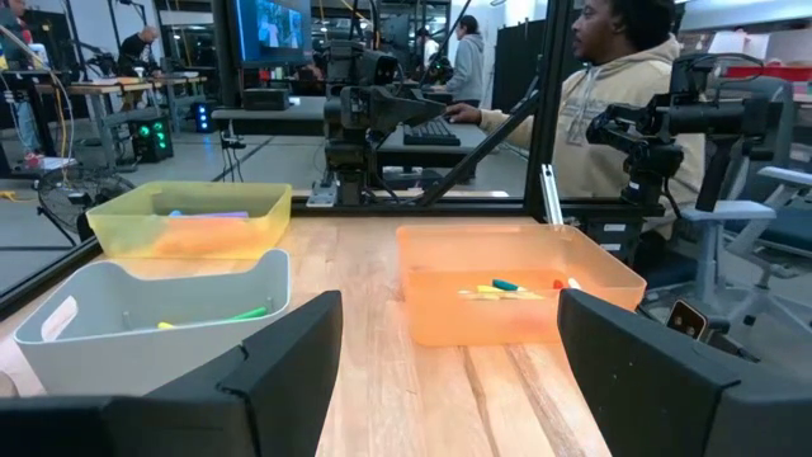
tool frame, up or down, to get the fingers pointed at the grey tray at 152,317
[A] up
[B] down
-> B
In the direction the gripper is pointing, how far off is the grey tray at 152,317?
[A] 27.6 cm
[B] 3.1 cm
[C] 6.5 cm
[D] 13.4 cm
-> A
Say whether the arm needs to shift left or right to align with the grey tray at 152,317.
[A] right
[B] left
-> B
